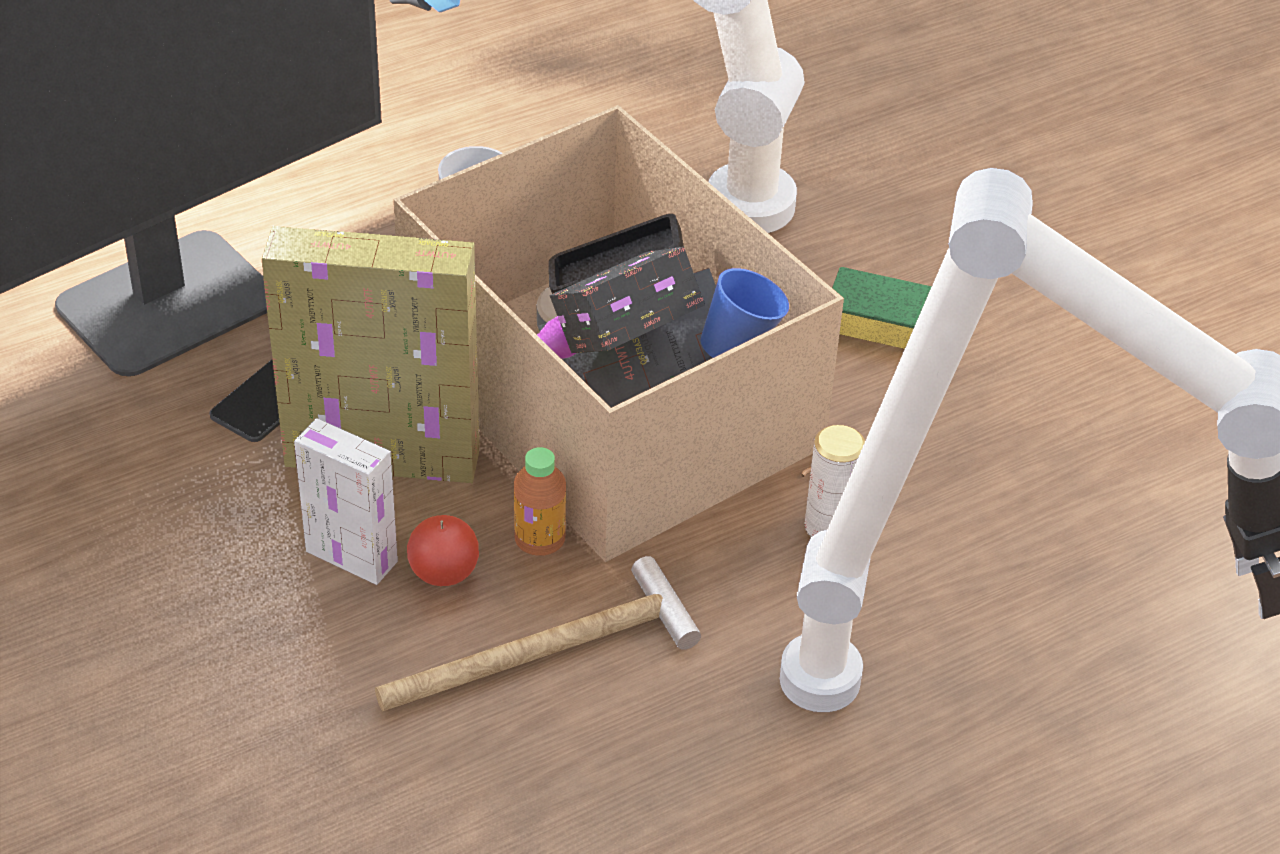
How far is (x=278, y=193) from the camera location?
282.2cm

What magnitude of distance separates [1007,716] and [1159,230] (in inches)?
31.80

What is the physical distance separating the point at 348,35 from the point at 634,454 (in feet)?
2.11

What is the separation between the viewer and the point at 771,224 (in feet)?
9.13

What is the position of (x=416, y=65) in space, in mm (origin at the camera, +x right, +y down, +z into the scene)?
(-294, -476, 3018)

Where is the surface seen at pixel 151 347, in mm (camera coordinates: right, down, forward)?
(-555, -90, 2605)

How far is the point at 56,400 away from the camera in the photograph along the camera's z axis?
2.55 m

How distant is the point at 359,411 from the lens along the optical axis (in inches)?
95.29

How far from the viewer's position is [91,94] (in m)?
2.41

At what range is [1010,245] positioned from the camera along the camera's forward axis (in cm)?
182.7

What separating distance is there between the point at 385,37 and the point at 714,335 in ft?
2.90

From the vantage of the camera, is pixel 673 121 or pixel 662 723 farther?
pixel 673 121

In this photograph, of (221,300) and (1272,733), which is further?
(221,300)

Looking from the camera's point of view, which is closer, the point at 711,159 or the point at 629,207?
the point at 629,207

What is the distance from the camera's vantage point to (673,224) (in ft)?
8.23

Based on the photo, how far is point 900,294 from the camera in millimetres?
2663

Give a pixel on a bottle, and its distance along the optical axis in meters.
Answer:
(539,504), 2.356 meters

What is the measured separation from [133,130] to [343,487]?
49.3cm
